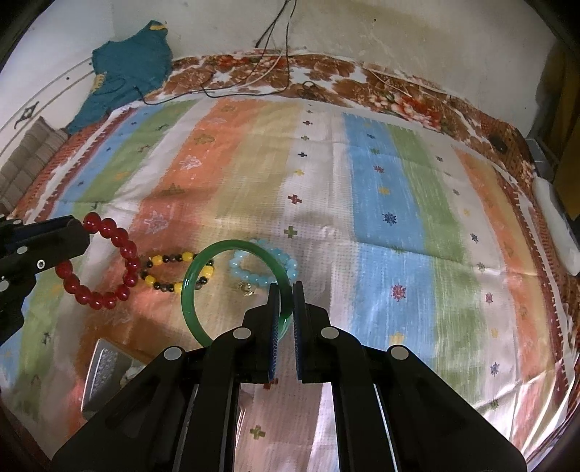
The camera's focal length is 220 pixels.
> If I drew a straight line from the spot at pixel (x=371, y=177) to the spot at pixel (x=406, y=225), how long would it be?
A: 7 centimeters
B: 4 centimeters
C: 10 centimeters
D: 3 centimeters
C
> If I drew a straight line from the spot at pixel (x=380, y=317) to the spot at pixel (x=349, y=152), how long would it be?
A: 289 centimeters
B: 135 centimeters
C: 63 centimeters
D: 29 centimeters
D
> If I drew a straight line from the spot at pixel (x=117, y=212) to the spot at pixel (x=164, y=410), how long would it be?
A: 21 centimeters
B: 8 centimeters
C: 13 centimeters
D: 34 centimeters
D
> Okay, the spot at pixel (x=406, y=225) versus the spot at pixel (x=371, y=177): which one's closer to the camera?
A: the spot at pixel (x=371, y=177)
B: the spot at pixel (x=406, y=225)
B
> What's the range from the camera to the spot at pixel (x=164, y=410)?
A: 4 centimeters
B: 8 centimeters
A
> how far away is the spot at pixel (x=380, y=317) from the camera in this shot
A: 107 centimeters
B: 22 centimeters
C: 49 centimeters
B
